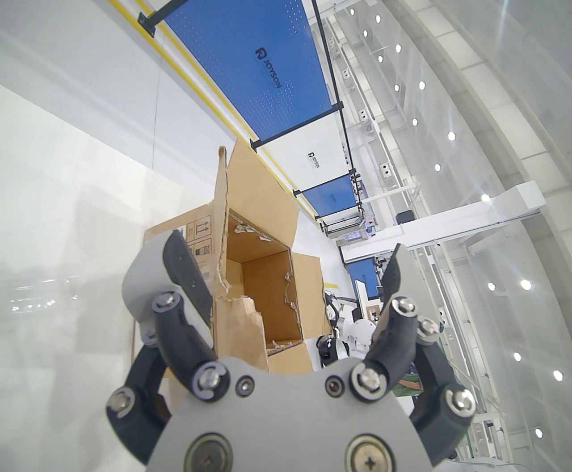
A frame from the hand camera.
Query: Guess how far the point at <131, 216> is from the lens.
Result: around 36.3 cm
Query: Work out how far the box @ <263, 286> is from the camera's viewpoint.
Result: around 58.1 cm
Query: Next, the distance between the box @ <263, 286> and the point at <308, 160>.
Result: around 272.5 cm
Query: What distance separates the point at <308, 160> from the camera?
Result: around 300.6 cm
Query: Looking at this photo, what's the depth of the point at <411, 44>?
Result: around 705.8 cm
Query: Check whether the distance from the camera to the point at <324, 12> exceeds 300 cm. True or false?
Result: true
